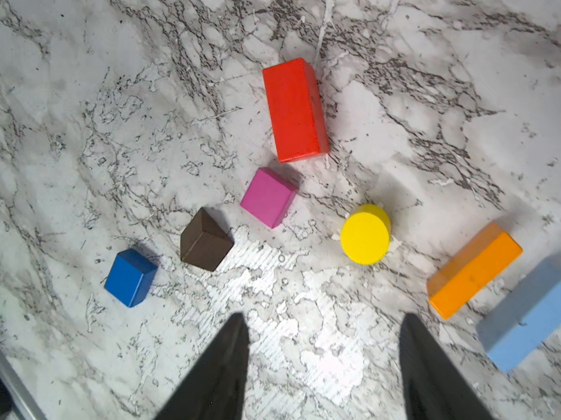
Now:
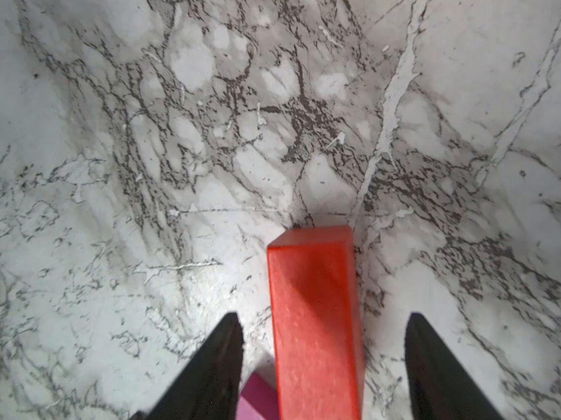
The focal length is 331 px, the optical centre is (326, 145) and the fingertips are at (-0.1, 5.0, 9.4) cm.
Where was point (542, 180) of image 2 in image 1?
[418, 18]
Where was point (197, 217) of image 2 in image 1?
[224, 84]
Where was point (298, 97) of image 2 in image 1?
[276, 0]
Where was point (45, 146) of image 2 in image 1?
[131, 62]
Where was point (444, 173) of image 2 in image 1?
[363, 26]
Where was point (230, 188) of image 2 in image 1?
[242, 62]
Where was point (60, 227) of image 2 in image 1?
[144, 108]
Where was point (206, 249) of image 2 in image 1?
[231, 102]
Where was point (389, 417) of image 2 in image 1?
[347, 175]
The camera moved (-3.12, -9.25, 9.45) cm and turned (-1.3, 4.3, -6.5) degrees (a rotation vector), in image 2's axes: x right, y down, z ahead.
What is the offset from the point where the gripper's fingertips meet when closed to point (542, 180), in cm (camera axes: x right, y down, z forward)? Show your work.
Same point in image 1: (418, 18)
Lens distortion: small, but non-square pixels can throw off triangulation
Depth ≈ 13.2 cm
Right of the camera = (x - centre x) * depth / focal length = (542 - 326) * 13.2 / 331 = 8.6 cm
Down from the camera = (y - centre y) * depth / focal length = (180 - 145) * 13.2 / 331 = 1.4 cm
From the fingertips = (right, down, depth) - fingertips = (8.6, 1.4, 13.2) - (-0.1, 5.0, 9.4) = (8.7, -3.6, 3.8) cm
If I closed now, would that point be between the fingertips? no
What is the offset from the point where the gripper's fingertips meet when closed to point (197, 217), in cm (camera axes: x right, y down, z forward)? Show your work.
Same point in image 1: (224, 84)
Lens distortion: small
Corrected for the turn = (224, 84) rotated by (1.3, -4.3, 6.5) degrees = (204, 62)
Parallax in y = 62 - 217 = -155 px
Pixels from centre = 62 - 145 = -83 px
Depth = (focal length * move down - pixels from centre * move ahead) / parallax = (331 * (-9.25) - (-83) * 9.45) / (-155) = (-3061.75 - (-784.35)) / (-155) = -2277.4 / (-155) = 14.7 cm
Right of the camera ≈ -5.7 cm
Down from the camera ≈ 3.0 cm
From the fingertips = (right, down, depth) - fingertips = (-5.7, 3.0, 14.7) - (-0.1, 5.0, 9.4) = (-5.6, -2.0, 5.3) cm
If I closed now, would that point be between the fingertips? no
